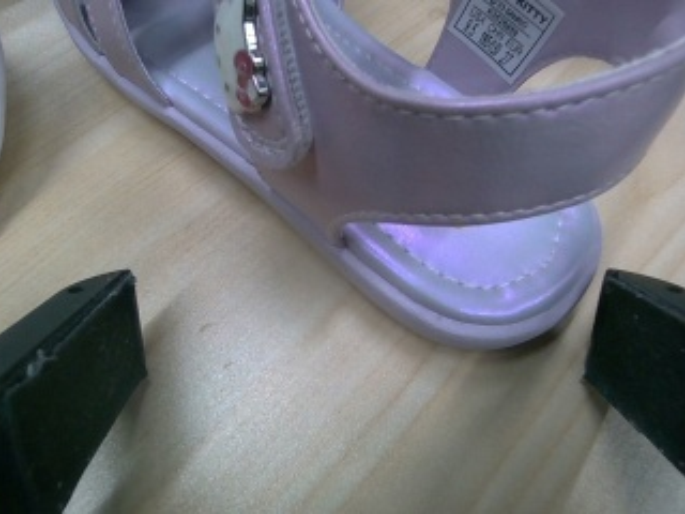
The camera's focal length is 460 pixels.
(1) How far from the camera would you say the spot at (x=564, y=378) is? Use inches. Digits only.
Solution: 3.8
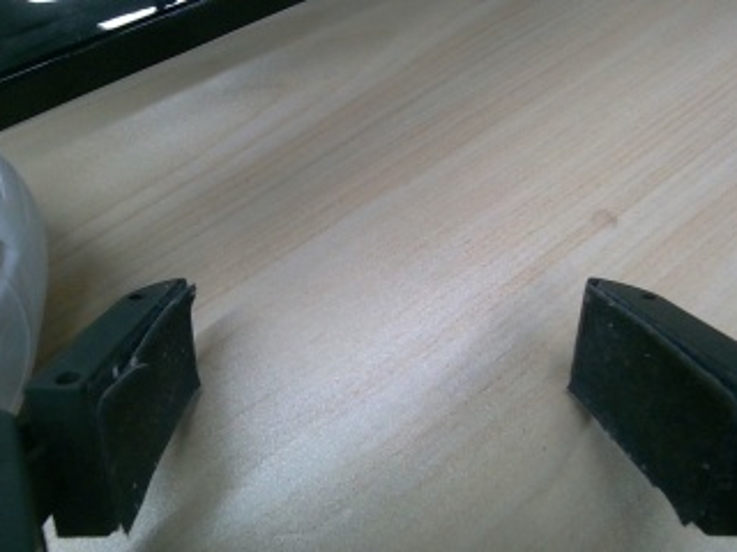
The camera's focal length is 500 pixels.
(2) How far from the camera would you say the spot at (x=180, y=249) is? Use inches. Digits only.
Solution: 4.6
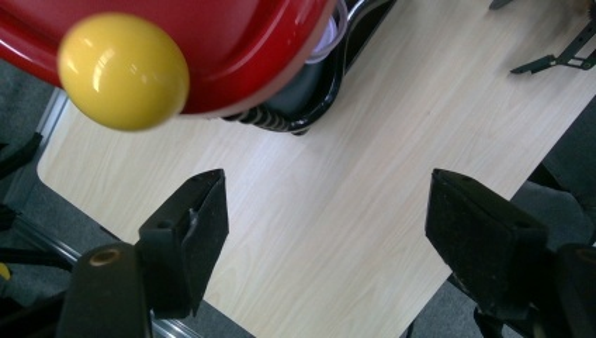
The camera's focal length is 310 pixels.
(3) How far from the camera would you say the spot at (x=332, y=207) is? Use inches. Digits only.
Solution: 16.6
